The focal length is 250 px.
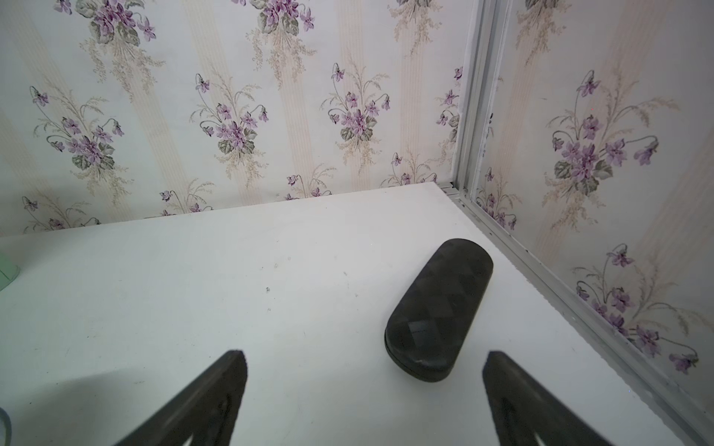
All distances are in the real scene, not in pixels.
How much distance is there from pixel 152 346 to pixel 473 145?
556 millimetres

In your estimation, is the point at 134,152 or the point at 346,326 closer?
the point at 346,326

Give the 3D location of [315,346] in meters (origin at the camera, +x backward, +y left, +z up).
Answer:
(-0.230, 0.039, -0.107)

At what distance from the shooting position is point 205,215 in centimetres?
44.2

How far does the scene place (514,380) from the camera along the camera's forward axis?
8.2 centimetres

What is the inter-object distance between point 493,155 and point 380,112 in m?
0.221

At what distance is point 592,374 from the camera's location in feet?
0.650

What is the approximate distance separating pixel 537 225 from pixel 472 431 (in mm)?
313

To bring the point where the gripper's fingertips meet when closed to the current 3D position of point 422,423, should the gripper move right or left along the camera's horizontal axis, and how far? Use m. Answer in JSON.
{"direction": "right", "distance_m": 0.045}

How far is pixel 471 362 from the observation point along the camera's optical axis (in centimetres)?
21.1

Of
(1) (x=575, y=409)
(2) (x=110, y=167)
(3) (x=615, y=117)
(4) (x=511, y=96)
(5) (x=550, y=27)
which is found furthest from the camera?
(2) (x=110, y=167)

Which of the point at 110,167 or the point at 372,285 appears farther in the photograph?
the point at 110,167

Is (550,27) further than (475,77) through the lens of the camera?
No

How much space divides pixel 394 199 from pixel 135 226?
1.467 ft

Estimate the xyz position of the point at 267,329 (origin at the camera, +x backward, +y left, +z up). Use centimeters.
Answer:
(-24.7, 9.0, -10.0)

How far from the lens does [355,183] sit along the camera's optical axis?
1.712 feet

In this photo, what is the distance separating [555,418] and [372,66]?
470mm

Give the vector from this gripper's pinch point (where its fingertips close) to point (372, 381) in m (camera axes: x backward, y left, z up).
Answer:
(-0.108, -0.011, -0.070)

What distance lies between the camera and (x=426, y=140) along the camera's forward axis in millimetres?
505

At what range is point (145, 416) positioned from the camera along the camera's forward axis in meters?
0.191

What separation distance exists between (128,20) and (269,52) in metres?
0.191

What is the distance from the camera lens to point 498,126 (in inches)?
17.34

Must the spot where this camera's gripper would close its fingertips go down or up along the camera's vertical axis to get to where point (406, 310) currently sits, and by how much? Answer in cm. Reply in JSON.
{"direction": "down", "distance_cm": 2.5}

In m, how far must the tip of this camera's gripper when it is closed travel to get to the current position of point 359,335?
0.150

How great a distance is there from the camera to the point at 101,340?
0.247 meters

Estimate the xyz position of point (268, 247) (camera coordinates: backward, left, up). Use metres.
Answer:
(-0.355, 0.128, -0.035)

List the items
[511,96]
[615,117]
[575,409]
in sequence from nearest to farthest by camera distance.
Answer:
[575,409] → [615,117] → [511,96]
